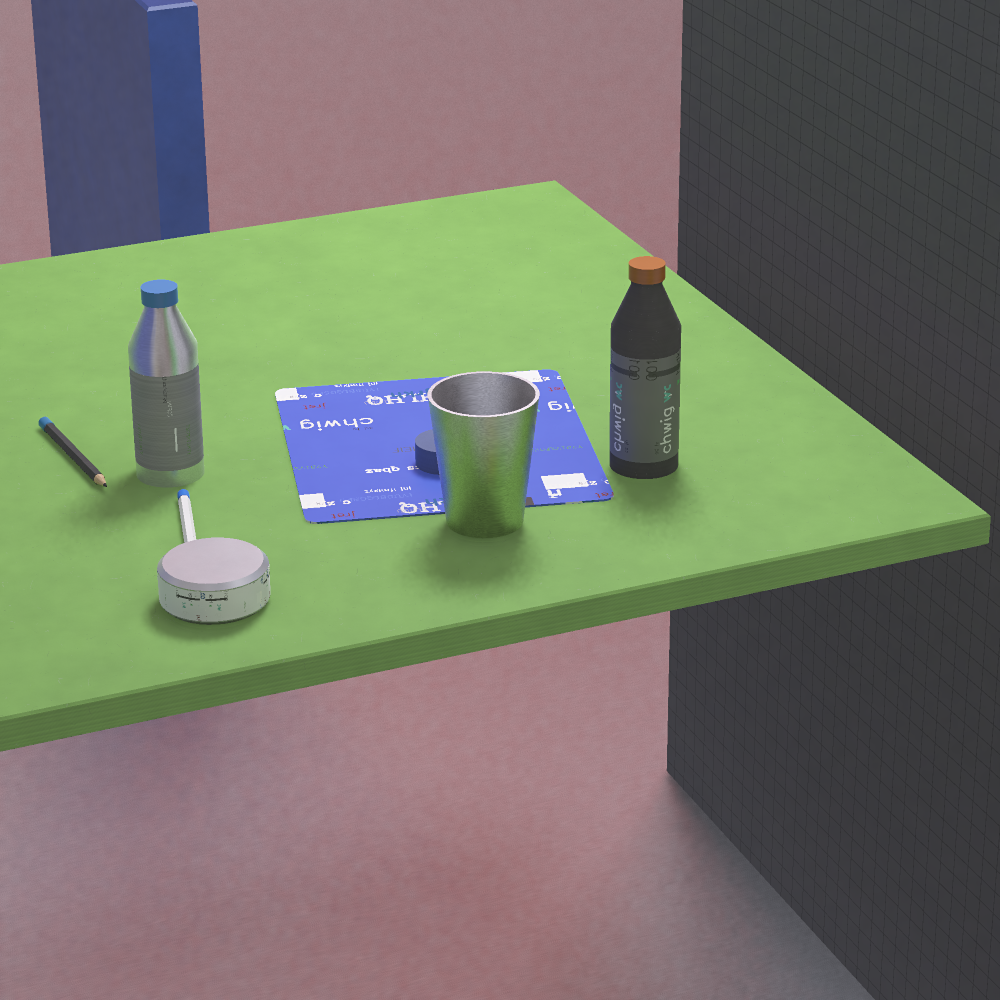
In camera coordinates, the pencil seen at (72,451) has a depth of 2.46 m.
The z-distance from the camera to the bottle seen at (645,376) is 2.39 m.
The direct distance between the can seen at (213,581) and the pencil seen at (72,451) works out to 0.32 m.
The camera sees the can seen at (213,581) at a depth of 2.20 m.
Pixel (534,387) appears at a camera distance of 2.32 m.
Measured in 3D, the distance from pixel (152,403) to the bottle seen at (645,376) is 0.40 m.
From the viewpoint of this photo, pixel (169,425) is 2.40 m away.
